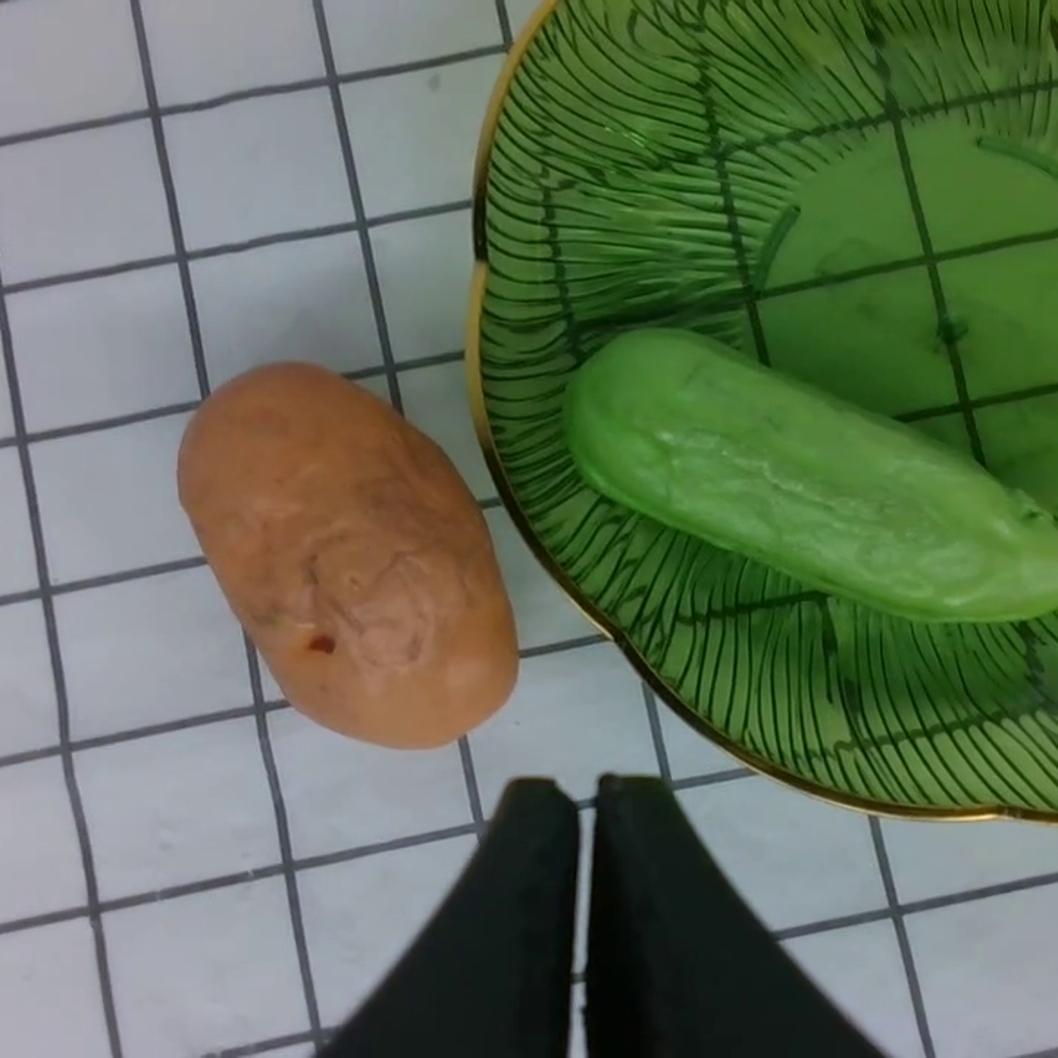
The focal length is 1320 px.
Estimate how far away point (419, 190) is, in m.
0.35
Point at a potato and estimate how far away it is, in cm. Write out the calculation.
Pixel: (335, 516)
Opposite edges: (245, 374), (461, 734)
Size in pixels = √((461 - 245)² + (734 - 374)²) = 420 px
Physical size ≈ 9.1 cm
Depth = focal length · physical size / size in pixels = 1320 · 9.1 / 420 = 28.6 cm
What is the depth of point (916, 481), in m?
0.29
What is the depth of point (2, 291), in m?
0.35
